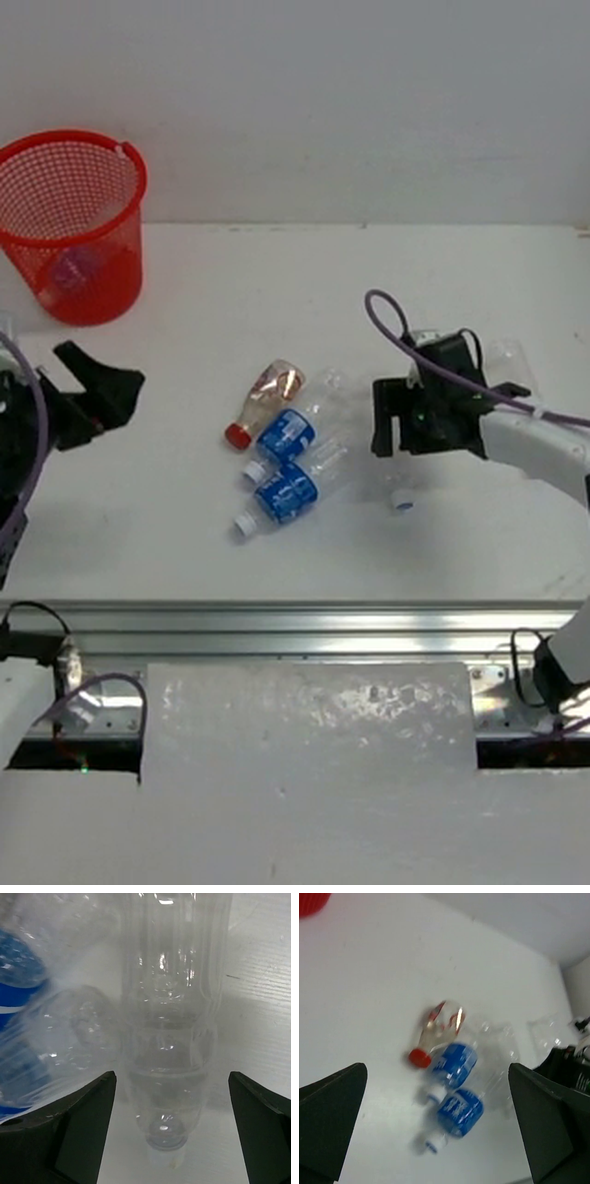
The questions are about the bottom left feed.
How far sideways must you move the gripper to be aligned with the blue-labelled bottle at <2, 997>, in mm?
Left by 117 millimeters
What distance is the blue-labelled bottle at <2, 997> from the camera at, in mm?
163 millimeters
